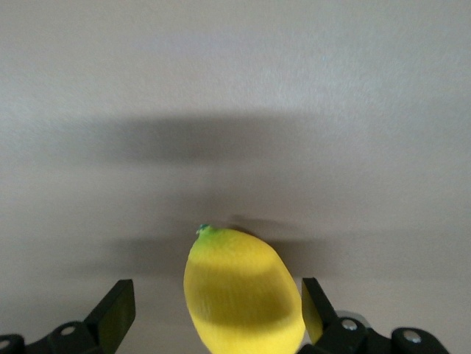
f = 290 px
claw alignment to the lemon @ [243, 298]: 0.014m right / 0.001m down
